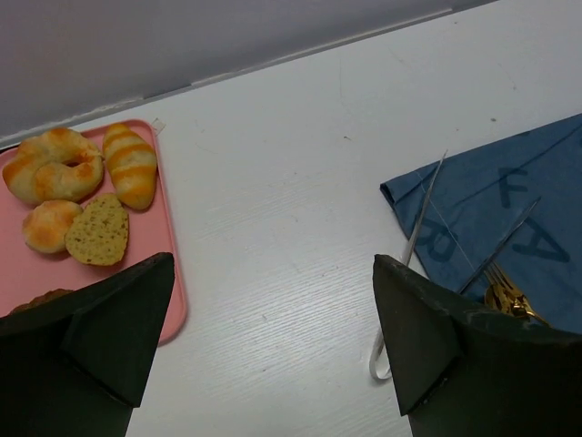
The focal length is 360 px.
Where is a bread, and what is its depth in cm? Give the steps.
Location: (130, 164)
Edges: (109, 173), (157, 159)
Size in the image = sqrt((157 - 109)**2 + (173 - 159)**2) = 50 px
Physical size ~ 5.8 cm
Depth = focal length * physical size / size in the image = 360 * 5.8 / 50 = 41.8 cm
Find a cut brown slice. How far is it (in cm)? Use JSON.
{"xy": [97, 229], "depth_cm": 40.0}
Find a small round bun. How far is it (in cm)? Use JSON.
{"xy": [50, 226], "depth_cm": 39.2}
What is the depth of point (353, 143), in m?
0.479
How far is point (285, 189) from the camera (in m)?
0.450
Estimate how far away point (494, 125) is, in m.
0.485
